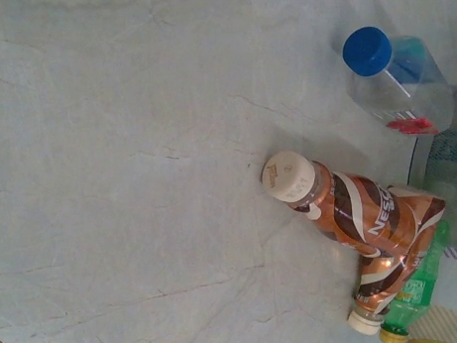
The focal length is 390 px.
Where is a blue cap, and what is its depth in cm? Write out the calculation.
Location: (367, 54)
Edges: (351, 35), (384, 67)
Span in the image = sqrt((384 - 351)^2 + (67 - 35)^2) = 46 px
Physical span ≈ 3.3 cm
Distance = focal length * physical span / span in the image = 390 * 3.3 / 46 = 28.0 cm
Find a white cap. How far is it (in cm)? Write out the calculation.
Location: (287, 172)
Edges: (265, 165), (311, 188)
Span in the image = sqrt((311 - 265)^2 + (188 - 165)^2) = 51 px
Physical span ≈ 3.4 cm
Distance = focal length * physical span / span in the image = 390 * 3.4 / 51 = 26.0 cm
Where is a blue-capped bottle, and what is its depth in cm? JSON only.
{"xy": [399, 86], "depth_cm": 29.5}
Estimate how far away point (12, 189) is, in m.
0.155
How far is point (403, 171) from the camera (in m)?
0.473
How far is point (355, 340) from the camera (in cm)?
47.9
